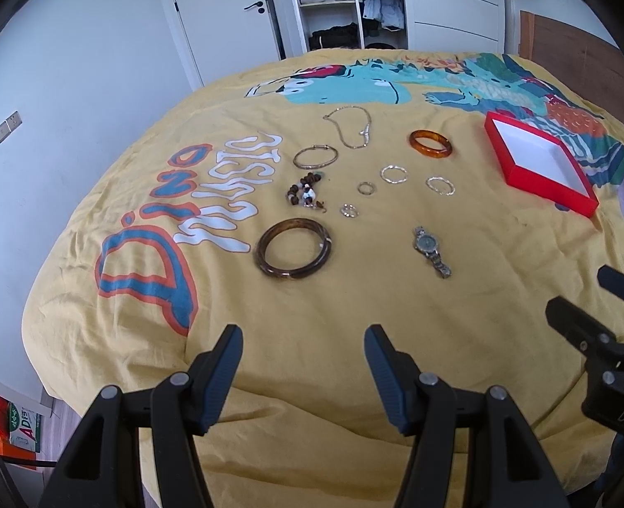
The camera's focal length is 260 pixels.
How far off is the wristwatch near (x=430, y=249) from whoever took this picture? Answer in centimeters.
23.8 cm.
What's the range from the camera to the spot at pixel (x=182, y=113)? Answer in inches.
27.6 in.
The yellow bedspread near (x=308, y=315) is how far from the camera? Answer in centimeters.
21.0 cm.
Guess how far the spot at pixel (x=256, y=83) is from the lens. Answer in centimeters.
74.8 cm.
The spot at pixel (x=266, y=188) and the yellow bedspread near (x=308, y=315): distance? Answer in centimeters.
19.2 cm.
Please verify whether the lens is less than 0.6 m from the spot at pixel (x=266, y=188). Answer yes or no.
Yes.
